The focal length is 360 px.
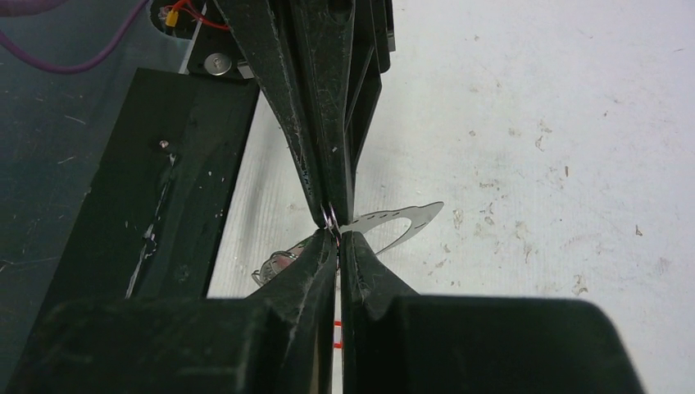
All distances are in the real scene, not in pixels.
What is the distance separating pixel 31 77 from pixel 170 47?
0.148m

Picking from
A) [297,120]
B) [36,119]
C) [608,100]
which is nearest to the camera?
[297,120]

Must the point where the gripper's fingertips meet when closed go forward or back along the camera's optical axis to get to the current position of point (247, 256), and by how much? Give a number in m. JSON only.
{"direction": "forward", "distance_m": 0.185}

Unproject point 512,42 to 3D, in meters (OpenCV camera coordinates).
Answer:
(0.210, -0.193, 0.442)

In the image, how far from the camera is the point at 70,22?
1.335ft

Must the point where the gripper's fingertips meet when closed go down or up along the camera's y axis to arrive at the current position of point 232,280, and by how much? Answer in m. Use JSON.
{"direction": "down", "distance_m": 0.059}

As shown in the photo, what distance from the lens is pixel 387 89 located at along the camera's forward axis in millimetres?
406

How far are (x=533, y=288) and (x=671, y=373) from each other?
0.140 m

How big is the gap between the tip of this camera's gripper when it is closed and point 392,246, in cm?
20.2

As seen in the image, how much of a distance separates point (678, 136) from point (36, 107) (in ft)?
2.348

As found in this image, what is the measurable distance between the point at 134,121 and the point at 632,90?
22.71 inches

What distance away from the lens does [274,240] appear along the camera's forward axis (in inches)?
13.40

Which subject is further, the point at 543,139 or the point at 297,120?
the point at 543,139

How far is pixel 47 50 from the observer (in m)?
0.393

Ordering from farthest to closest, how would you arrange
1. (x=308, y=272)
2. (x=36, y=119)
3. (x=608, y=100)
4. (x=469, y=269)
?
(x=608, y=100) > (x=36, y=119) > (x=469, y=269) > (x=308, y=272)

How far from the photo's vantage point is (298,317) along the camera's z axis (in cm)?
6.3

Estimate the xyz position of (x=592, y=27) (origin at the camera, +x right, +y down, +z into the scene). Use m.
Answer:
(0.324, -0.221, 0.460)

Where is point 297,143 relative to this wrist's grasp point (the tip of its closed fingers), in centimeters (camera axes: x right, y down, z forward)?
(-1.5, -3.8, -1.7)

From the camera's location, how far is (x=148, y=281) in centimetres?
32.0

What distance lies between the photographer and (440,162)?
0.379m

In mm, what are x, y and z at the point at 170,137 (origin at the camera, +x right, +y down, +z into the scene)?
(-181, -61, 368)

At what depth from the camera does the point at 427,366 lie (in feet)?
0.099

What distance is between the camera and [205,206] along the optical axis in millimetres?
348

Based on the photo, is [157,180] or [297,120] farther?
[157,180]

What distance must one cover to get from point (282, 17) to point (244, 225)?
0.253m

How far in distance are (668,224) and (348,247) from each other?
0.423m

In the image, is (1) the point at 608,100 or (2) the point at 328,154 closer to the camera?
(2) the point at 328,154
